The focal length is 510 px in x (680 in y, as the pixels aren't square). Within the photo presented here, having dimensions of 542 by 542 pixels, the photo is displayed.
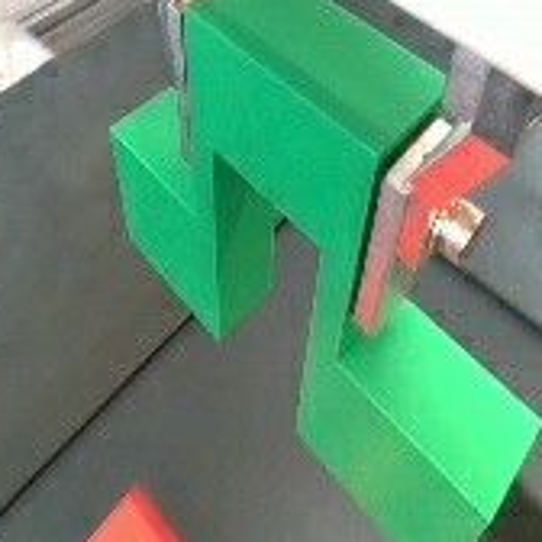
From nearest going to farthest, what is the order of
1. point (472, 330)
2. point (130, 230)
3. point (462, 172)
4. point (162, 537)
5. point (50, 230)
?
1. point (462, 172)
2. point (130, 230)
3. point (162, 537)
4. point (50, 230)
5. point (472, 330)

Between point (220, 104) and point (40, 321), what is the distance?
1.049ft

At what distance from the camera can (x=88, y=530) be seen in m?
0.38

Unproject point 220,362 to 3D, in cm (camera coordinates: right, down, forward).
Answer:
(-4.7, 6.5, 46.8)

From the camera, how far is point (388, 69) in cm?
13.1

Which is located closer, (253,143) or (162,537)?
(253,143)

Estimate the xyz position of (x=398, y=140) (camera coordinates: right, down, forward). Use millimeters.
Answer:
(29, -22, 118)

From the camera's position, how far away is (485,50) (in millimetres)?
73

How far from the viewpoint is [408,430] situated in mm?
144

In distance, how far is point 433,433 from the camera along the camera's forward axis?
14.4cm

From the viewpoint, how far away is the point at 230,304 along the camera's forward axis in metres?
0.20

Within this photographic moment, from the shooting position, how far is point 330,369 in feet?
0.52

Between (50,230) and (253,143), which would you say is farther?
(50,230)

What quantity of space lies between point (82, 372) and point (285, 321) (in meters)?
0.19

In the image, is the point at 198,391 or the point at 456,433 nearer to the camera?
the point at 456,433

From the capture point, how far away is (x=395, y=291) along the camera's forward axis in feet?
0.44

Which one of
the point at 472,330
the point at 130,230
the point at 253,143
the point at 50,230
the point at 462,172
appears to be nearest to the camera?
the point at 462,172

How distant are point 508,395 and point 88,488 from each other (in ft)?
1.15

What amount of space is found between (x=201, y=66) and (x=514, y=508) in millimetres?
354

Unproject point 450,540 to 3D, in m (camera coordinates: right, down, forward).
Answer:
(0.053, 0.060, 0.147)

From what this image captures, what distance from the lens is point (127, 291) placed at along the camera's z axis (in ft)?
1.48

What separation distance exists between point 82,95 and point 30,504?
0.852 ft

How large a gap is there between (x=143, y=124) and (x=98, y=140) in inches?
10.06
